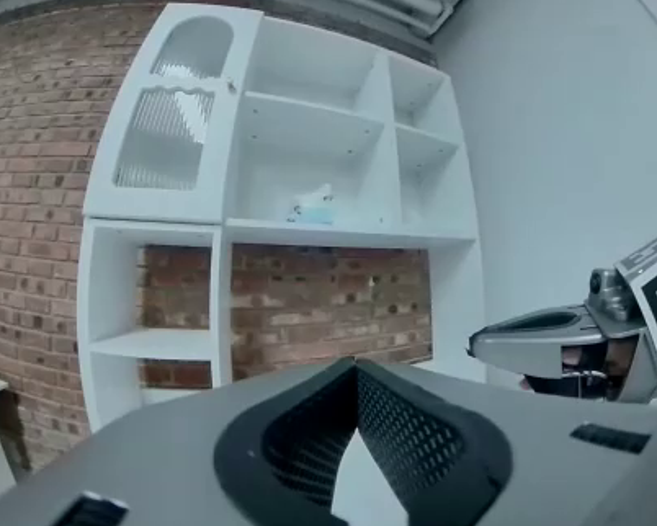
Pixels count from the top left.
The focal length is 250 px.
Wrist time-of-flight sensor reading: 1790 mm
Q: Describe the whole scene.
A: A white cabinet with open shelves and a ribbed glass door stands against a brick wall, next to a plain pale wall. Most of the shelves are empty, apart from a small white and light blue packet. A grey and black gripper fills the bottom of the view, and another mechanical device is visible on the right.
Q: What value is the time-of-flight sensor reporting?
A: 1790 mm
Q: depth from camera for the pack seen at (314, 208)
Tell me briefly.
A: Estimated at 53.9 cm.
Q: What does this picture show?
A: A robot's gripper is in front of a tall white shelving unit that stands against a brick wall.
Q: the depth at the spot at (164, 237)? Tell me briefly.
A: 51.3 cm or so.
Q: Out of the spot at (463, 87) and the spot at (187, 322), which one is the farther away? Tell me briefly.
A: The spot at (463, 87), I'd say.
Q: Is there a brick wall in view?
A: Yes, there is a brick wall behind the shelves.
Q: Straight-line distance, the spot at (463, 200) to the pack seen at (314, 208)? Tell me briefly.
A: ~47.9 cm
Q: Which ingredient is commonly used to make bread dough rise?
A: Yeast
